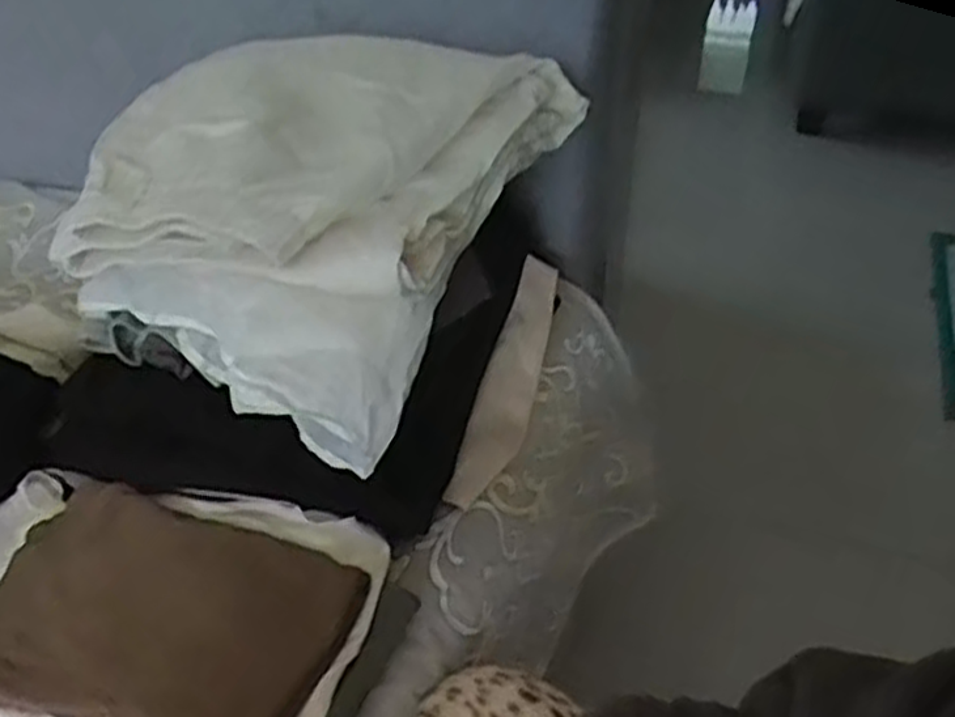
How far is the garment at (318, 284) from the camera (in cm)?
72.2
